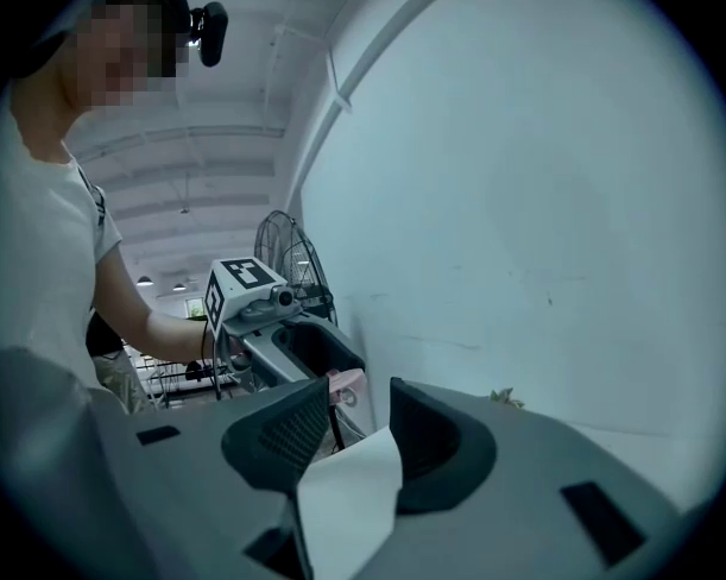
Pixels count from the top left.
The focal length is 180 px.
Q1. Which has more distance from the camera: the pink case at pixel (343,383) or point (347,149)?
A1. point (347,149)

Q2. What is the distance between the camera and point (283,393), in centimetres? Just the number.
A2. 7

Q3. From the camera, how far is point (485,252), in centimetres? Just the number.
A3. 35

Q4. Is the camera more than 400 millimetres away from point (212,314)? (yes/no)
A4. No.

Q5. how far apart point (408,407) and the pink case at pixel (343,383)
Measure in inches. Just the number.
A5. 3

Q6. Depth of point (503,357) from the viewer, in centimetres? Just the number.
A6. 33

